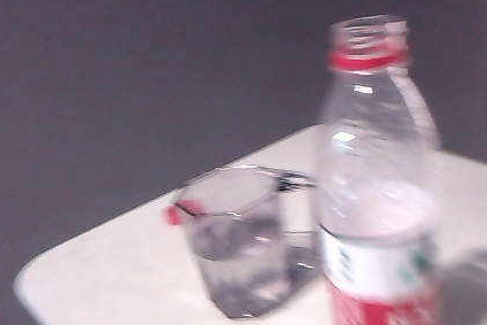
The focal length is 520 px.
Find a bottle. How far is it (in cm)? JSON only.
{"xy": [377, 201], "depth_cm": 26.2}
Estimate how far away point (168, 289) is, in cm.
47.2
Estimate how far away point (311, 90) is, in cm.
146.9
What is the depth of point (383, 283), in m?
0.278
